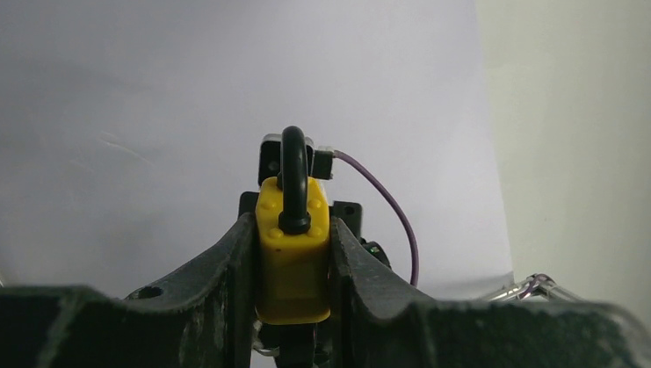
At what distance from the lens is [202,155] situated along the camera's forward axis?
0.604m

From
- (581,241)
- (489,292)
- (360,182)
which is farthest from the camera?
(581,241)

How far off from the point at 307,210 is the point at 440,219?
693 millimetres

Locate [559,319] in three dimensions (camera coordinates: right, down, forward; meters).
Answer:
(0.021, 0.012, 0.034)

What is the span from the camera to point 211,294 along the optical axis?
7.4cm

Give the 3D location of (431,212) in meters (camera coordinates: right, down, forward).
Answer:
(0.213, 0.056, 0.772)

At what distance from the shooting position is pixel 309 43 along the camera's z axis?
2.022 ft

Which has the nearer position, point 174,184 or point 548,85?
point 174,184

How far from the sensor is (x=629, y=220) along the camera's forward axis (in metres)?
1.183

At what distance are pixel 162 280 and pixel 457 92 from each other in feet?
2.401

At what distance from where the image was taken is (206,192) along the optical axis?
619mm

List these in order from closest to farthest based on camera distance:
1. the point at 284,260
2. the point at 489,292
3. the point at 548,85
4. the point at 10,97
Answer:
the point at 284,260
the point at 10,97
the point at 489,292
the point at 548,85

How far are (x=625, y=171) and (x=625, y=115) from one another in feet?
0.571

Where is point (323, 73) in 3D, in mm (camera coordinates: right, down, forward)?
(-3, -186, 636)

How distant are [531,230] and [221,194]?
868 mm

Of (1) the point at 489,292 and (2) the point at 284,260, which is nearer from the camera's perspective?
(2) the point at 284,260

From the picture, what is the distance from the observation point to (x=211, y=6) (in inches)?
21.94

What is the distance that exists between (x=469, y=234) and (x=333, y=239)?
0.767m

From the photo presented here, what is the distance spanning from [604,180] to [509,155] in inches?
14.44

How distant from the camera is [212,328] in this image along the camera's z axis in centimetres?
6.7

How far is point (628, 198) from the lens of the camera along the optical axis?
115.4 centimetres

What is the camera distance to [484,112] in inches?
29.90
